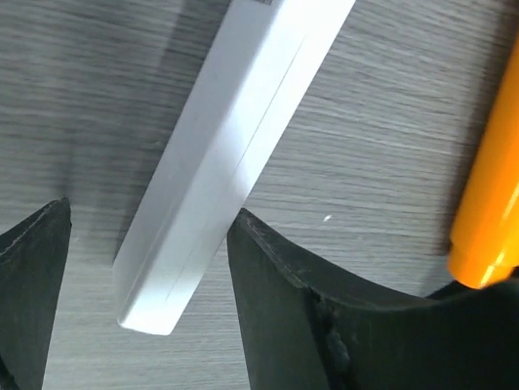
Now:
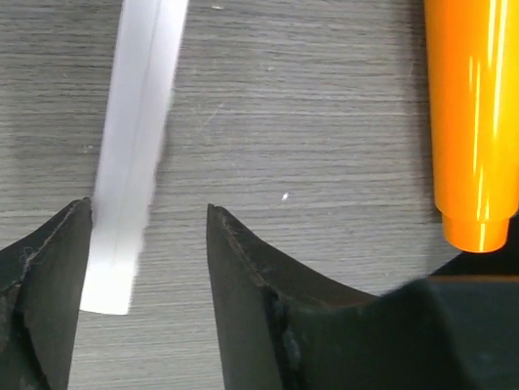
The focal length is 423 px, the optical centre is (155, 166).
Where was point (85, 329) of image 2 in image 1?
[96, 334]
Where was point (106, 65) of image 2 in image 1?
[201, 56]
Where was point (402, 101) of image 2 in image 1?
[453, 141]
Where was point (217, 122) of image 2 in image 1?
[290, 136]
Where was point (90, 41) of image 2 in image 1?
[191, 25]
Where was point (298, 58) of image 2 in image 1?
[383, 84]
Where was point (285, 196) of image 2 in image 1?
[327, 218]
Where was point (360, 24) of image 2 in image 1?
[445, 61]
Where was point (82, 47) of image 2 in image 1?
[181, 30]
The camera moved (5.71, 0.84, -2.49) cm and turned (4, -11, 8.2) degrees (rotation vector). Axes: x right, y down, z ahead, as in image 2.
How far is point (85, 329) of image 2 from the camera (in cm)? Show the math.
Match in image 1: (96, 334)
Lens distortion: small
With the camera's turn undone = (96, 334) rotated by (-4, 11, -8.2) degrees = (204, 370)
Disparity in x = 204 - 85 = 119 px
Pixels from centre = 204 - 155 = 49 px
Depth = (focal length * move right - pixels from centre * move ahead) / disparity = (423 * 5.71 - 49 * (-2.49)) / 119 = (2415.33 - (-122.01)) / 119 = 2537.34 / 119 = 21.3 cm
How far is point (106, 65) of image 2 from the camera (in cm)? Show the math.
Match in image 1: (201, 56)
Lens distortion: small
With the camera's turn undone = (201, 56) rotated by (-4, 11, -8.2) degrees = (270, 72)
Disparity in x = 270 - 106 = 164 px
Pixels from centre = 270 - 155 = 115 px
Depth = (focal length * move right - pixels from centre * move ahead) / disparity = (423 * 5.71 - 115 * (-2.49)) / 164 = (2415.33 - (-286.35)) / 164 = 2701.68 / 164 = 16.5 cm
